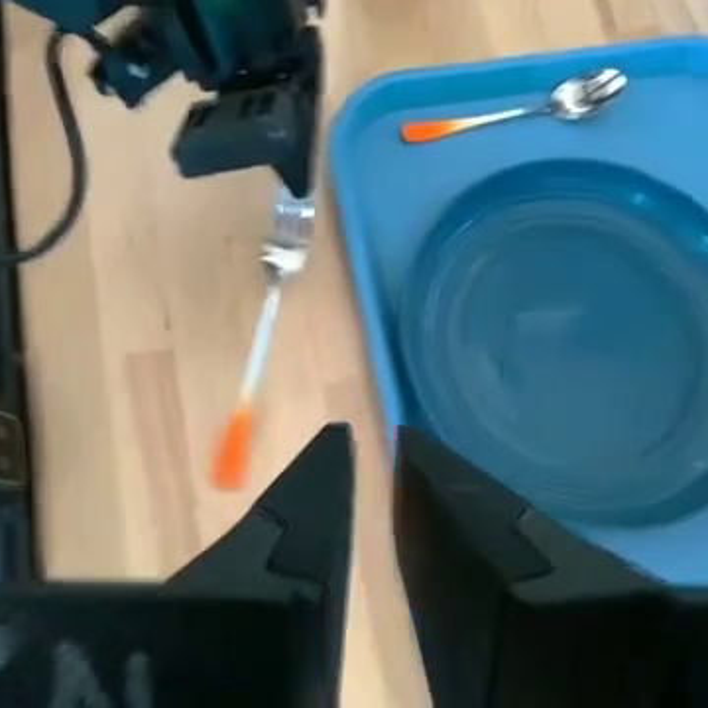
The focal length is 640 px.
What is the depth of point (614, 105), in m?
0.49
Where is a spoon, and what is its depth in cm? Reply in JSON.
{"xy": [583, 95], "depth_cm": 47.2}
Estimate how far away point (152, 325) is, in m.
0.43
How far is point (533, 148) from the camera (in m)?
0.48
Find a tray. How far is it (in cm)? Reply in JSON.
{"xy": [701, 126], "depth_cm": 48.7}
